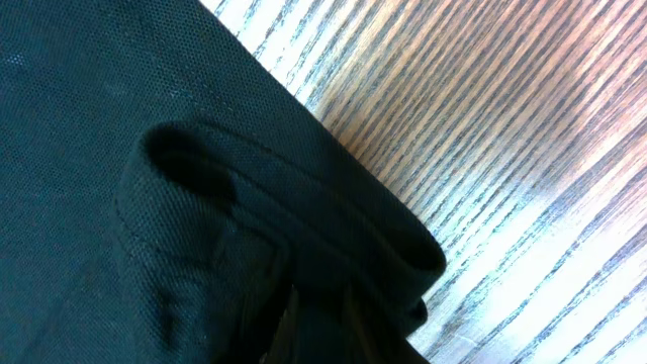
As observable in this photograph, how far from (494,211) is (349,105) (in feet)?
0.161

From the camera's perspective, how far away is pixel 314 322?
0.306 feet

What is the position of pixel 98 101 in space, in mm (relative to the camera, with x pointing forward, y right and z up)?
(89, -61, 22)

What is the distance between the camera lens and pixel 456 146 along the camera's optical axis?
86 millimetres

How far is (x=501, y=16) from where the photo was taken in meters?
0.079

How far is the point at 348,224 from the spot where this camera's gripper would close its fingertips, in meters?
0.025

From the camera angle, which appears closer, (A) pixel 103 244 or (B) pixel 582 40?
(B) pixel 582 40

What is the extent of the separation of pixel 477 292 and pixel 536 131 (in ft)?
0.155

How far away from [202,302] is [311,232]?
0.037m

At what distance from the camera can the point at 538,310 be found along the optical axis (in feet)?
0.308

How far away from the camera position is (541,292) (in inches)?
3.65

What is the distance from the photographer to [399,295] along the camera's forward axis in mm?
90

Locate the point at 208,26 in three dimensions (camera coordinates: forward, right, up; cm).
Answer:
(8.4, -2.9, 3.9)

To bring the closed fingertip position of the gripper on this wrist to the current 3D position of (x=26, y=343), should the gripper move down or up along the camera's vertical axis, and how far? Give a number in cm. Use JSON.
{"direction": "down", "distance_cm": 2.2}

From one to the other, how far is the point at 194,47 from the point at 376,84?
0.048m

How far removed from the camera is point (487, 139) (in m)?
0.085

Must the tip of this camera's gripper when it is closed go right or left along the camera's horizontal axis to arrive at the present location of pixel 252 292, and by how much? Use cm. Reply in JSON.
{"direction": "left", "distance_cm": 2.0}

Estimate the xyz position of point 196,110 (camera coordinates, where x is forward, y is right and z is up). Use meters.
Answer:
(0.087, -0.033, 0.019)

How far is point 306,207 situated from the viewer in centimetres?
8.9

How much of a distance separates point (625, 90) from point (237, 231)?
10.5 centimetres

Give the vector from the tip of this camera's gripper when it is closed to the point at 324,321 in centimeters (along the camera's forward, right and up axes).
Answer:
(-0.2, 0.1, -0.5)

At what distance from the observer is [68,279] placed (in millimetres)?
103
